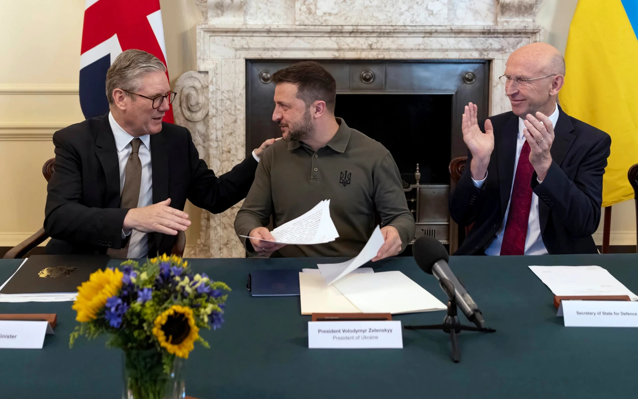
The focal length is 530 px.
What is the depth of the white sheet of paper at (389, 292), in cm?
132.5
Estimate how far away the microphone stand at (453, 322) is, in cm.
107.3
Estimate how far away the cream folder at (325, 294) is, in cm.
130.3
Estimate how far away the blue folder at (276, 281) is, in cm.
141.3
